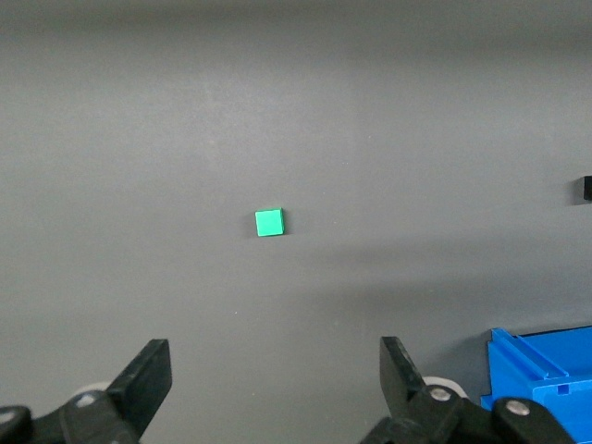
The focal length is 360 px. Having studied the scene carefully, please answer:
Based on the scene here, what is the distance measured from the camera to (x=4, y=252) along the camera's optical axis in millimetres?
556

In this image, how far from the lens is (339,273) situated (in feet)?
1.830

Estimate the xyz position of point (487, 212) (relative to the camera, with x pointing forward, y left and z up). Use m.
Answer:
(0.545, -0.287, 0.021)

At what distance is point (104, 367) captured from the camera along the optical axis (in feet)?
1.909

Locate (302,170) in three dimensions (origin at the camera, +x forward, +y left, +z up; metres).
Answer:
(0.536, -0.005, 0.083)

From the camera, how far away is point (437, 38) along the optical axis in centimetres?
50.8

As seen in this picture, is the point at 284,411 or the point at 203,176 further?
the point at 284,411

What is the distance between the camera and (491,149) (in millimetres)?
531

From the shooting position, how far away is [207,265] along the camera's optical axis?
557 millimetres

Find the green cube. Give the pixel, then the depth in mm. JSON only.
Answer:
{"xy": [269, 223], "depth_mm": 531}

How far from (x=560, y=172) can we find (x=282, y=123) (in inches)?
16.66

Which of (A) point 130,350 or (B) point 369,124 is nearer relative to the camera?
(B) point 369,124

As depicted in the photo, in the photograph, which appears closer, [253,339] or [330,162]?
[330,162]

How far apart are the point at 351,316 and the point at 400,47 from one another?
0.408 meters

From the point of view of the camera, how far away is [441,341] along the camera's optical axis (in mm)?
574

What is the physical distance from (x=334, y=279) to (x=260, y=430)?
0.289m

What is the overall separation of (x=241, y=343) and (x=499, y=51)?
1.919 ft

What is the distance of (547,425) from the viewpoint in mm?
91

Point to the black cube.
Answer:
(587, 190)
